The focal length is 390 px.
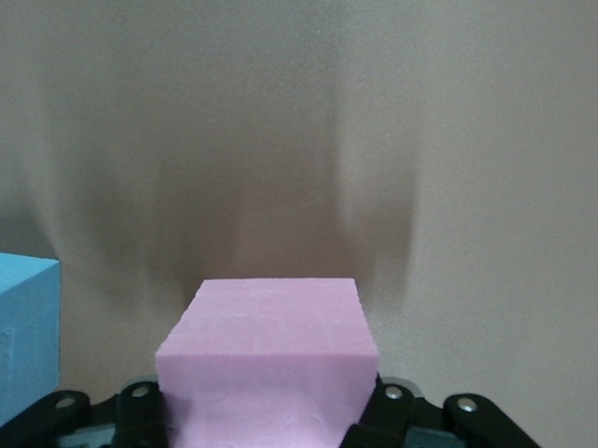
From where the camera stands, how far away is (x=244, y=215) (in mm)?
158

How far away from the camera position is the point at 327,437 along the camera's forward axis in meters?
0.114

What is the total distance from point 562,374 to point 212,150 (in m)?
0.183

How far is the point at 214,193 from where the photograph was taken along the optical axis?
0.513ft

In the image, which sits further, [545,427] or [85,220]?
[545,427]

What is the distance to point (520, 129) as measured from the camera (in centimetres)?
15.1

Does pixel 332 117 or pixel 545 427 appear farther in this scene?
pixel 545 427

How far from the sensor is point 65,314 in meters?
0.167

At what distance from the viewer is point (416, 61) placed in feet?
0.478

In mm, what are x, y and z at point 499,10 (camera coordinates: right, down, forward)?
(74, -79, 142)

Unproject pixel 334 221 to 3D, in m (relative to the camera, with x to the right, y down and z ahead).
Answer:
(0.015, -0.001, 0.159)

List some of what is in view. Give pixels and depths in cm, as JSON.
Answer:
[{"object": "pink block", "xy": [268, 355], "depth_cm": 10.8}]

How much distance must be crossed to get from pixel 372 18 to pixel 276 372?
12.7cm

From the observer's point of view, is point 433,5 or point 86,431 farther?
point 433,5

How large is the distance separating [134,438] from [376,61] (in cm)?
14.1

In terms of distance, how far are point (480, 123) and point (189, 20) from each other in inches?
4.62

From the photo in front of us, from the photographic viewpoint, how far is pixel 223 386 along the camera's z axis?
109 mm

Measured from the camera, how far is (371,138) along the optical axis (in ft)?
0.498
